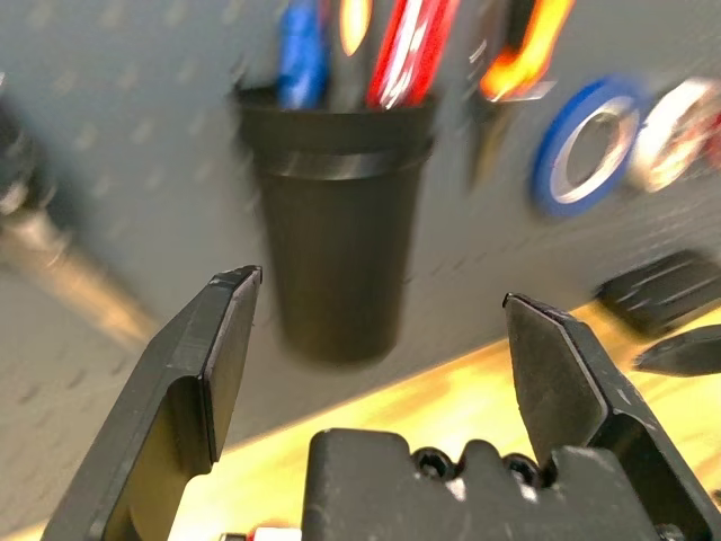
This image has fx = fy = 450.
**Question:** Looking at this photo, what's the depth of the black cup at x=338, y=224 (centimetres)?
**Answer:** Somewhere near 16.0 cm.

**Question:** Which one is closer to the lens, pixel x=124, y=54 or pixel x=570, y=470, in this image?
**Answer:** Pixel x=570, y=470 is the nearer one.

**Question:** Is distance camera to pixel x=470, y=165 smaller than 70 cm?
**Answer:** yes

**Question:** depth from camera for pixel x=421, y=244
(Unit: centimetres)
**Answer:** About 33.0 cm from the camera.

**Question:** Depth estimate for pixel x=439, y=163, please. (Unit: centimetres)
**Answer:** Somewhere near 29.6 cm.

